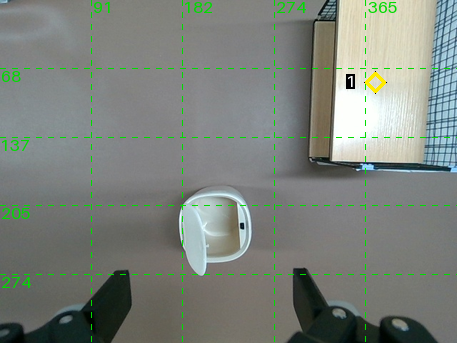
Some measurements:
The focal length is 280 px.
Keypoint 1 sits 443 mm from the gripper's fingertips.
